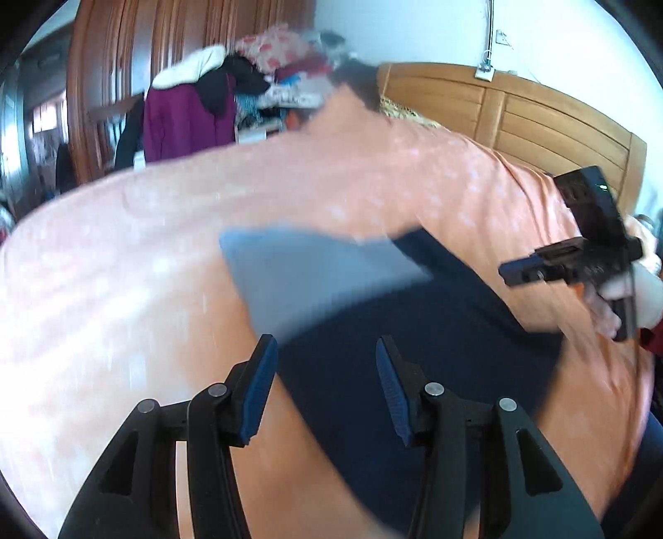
Prompt: Say the depth of the spot at 144,280. (in inches)
Response: 10.5 inches

Prompt: Locate a wooden headboard with one point.
Response: 518,119

Prompt: What is the direct line distance between the spot at 158,238 and the orange bedspread at 124,270 in inches?
Response: 3.4 inches

Prompt: For this photo, is the light blue-grey panel at 315,274 or the spot at 272,159 closer to the camera?
Response: the light blue-grey panel at 315,274

Prompt: Is the separation between the purple coat and the camera under 21 inches? (yes/no)
Response: no

